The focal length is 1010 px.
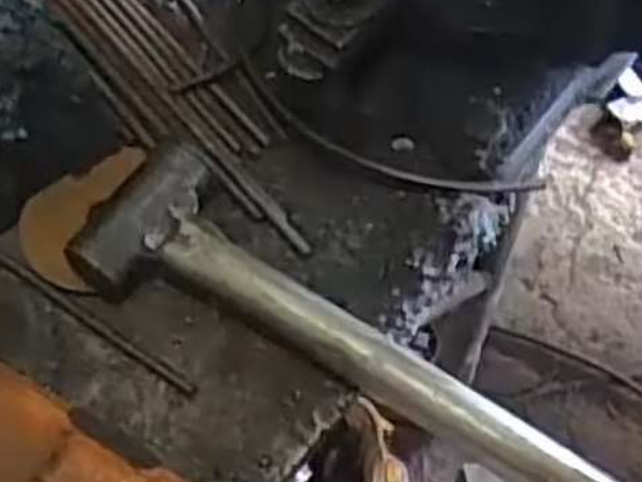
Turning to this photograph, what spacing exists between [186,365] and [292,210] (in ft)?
0.285

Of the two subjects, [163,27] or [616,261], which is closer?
[163,27]

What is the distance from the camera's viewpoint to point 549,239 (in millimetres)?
1429

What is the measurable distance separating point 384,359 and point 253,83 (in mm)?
158

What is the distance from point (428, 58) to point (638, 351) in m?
0.994

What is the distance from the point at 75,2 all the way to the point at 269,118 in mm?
113

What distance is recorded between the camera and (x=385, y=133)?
488 millimetres

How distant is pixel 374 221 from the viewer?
1.485ft

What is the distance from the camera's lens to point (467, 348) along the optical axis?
43.38 inches

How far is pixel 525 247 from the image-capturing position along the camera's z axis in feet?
4.651

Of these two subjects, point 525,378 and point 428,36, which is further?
point 525,378

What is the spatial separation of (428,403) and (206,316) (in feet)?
0.350

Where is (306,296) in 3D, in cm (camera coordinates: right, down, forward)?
(-0.6, 2.3, 41.8)

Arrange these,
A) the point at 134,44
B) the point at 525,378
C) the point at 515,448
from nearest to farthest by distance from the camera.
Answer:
the point at 515,448 < the point at 134,44 < the point at 525,378

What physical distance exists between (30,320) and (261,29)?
177 mm

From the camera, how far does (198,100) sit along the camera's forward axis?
1.581 ft

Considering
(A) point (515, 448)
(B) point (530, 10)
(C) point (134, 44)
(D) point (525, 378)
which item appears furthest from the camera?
(D) point (525, 378)

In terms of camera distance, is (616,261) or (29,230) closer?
(29,230)

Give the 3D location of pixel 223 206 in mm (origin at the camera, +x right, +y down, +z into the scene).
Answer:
(-45, -16, 467)

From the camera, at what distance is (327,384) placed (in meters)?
0.422

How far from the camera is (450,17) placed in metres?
0.447

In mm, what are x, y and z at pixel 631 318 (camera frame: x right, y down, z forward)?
(422, 106, 1372)

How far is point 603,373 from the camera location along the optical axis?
1.335m
